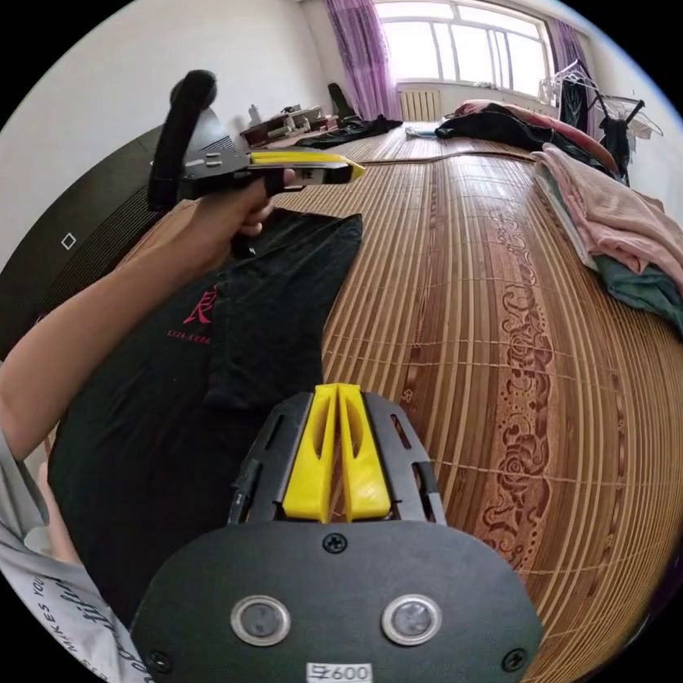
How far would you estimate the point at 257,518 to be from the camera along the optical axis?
0.158 feet

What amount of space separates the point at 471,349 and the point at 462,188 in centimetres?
36.5

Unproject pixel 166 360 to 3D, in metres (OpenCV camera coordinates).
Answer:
(-0.302, 0.028, 0.328)

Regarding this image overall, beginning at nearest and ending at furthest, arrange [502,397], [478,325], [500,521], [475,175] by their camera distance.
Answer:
[500,521] < [502,397] < [478,325] < [475,175]

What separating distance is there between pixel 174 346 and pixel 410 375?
1.245 ft

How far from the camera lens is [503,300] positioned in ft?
0.692

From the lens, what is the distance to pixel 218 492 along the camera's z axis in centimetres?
19.6

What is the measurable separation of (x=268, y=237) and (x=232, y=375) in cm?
28.7

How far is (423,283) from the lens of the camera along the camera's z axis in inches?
10.93

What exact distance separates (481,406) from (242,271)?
0.397 m

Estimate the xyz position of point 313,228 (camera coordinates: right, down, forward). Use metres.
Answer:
(-0.049, -0.205, 0.390)

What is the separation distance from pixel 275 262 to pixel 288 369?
7.82 inches

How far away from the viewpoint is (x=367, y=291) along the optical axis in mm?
296

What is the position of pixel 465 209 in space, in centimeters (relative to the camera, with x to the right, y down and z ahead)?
(20.6, -22.3, 32.2)

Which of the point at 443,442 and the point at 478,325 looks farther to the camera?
the point at 478,325

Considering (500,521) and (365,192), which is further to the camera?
(365,192)

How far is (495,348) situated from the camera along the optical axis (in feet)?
0.621

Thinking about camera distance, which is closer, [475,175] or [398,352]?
[398,352]

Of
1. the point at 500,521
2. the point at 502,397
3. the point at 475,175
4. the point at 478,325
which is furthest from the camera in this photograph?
the point at 475,175

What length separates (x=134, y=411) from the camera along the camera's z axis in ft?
0.941

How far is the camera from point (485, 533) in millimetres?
113

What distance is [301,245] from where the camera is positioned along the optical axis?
1.212 ft

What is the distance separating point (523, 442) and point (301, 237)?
1.364 ft
